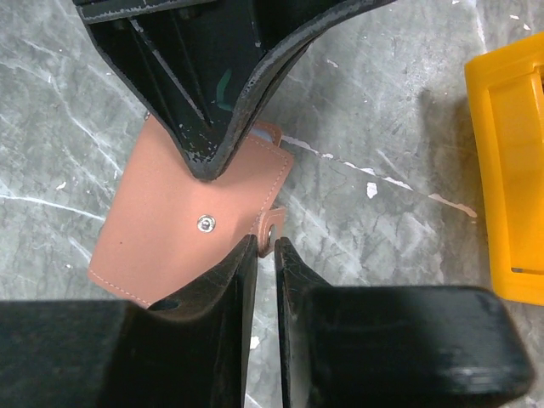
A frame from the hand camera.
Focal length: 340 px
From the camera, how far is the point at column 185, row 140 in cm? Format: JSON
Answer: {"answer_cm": 14.5}
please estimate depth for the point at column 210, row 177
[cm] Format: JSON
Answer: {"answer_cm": 15.7}
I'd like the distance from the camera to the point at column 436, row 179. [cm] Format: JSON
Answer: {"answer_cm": 19.1}
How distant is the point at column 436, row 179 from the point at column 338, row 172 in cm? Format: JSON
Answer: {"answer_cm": 5.7}
